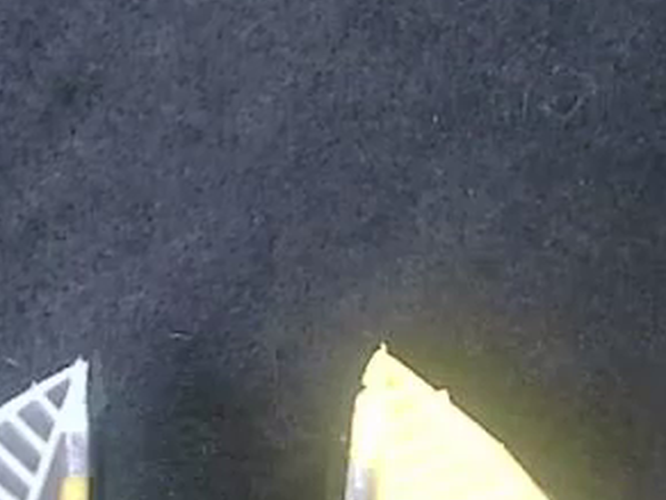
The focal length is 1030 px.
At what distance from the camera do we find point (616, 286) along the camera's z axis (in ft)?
0.513

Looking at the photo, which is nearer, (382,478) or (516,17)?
(382,478)

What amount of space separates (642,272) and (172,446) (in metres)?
0.072

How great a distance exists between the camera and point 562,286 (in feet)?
0.507

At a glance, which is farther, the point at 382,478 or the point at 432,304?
the point at 432,304

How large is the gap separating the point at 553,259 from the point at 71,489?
0.077 metres

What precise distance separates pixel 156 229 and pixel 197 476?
0.114ft

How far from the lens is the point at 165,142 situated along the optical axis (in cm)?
14.2

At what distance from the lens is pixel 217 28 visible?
5.65 inches

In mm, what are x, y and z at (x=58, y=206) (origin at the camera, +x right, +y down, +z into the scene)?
(-38, -6, 140)

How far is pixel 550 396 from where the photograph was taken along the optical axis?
0.154 meters

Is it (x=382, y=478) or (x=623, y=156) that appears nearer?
(x=382, y=478)

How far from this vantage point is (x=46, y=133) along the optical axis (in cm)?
13.9

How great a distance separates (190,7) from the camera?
0.143 m

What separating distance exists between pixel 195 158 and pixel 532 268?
2.00 inches

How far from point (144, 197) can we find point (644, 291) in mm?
73

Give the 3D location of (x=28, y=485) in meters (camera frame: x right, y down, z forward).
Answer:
(-0.031, 0.024, 0.103)

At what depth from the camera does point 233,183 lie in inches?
5.68

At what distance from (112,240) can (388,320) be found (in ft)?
0.133

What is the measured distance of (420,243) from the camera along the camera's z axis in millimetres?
150

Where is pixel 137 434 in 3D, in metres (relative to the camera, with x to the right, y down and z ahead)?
(-0.027, 0.026, 0.142)
